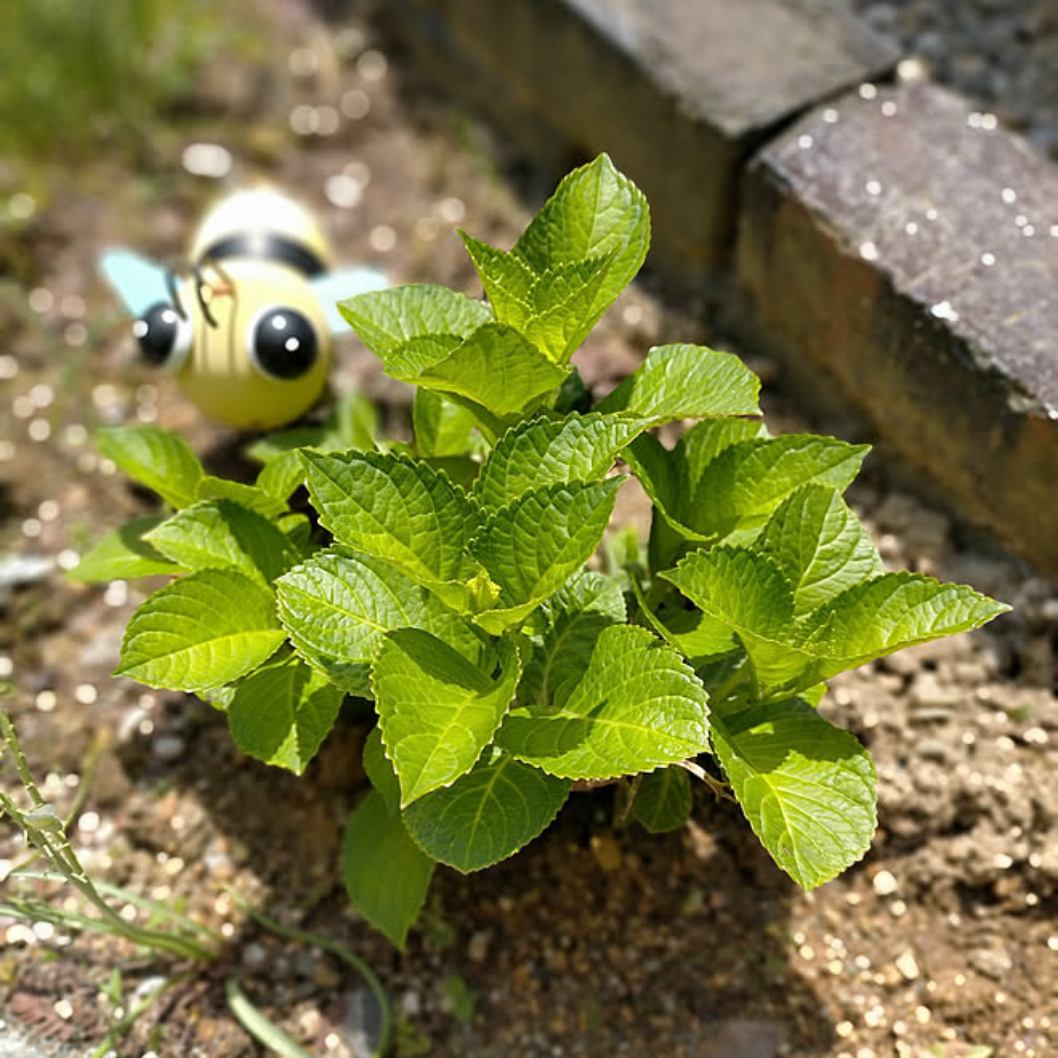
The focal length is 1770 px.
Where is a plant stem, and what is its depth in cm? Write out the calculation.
Pixel: (332, 951)
Edge pixels: (230, 888), (391, 1015)
Size in pixels = √((391 - 230)² + (1015 - 888)²) = 205 px
Physical size ≈ 7.8 cm
Distance from the camera = focal length · physical size / size in pixels = 1770 · 7.8 / 205 = 67.3 cm
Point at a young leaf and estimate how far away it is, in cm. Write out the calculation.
Pixel: (614, 712)
Edge pixels: (507, 751), (699, 683)
Size in pixels = √((699 - 507)² + (751 - 683)²) = 204 px
Physical size ≈ 6.5 cm
Distance from the camera = focal length · physical size / size in pixels = 1770 · 6.5 / 204 = 56.4 cm
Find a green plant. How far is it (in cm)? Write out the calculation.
Pixel: (531, 585)
Edge pixels: (101, 547), (999, 611)
Size in pixels = √((999 - 101)² + (611 - 547)²) = 900 px
Physical size ≈ 30.2 cm
Distance from the camera = focal length · physical size / size in pixels = 1770 · 30.2 / 900 = 59.4 cm
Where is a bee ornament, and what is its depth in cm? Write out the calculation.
Pixel: (244, 308)
Edge pixels: (135, 334), (385, 279)
Size in pixels = √((385 - 135)² + (334 - 279)²) = 256 px
Physical size ≈ 10.9 cm
Distance from the camera = focal length · physical size / size in pixels = 1770 · 10.9 / 256 = 75.4 cm
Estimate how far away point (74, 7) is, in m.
1.011
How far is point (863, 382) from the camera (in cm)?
76.4
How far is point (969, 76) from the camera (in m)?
0.880
